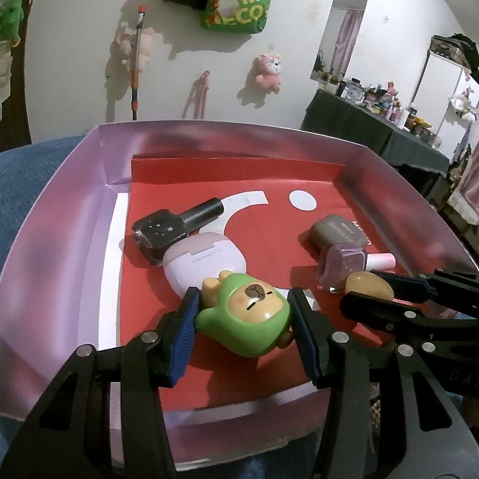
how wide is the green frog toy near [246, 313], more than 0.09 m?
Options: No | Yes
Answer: No
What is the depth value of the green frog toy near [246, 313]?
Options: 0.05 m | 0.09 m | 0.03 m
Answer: 0.09 m
